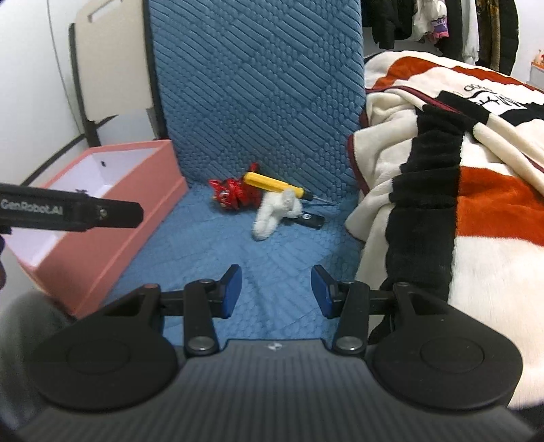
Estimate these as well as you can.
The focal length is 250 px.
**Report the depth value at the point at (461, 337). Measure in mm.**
48 millimetres from the camera.

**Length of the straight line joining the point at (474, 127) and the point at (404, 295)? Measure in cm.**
Around 22.8 centimetres.

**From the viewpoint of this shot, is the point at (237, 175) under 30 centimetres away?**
No

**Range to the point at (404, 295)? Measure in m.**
About 0.078 metres.

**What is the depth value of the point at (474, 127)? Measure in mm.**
Looks like 191 millimetres.

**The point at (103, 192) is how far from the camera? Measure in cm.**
Depth: 55.3 centimetres.

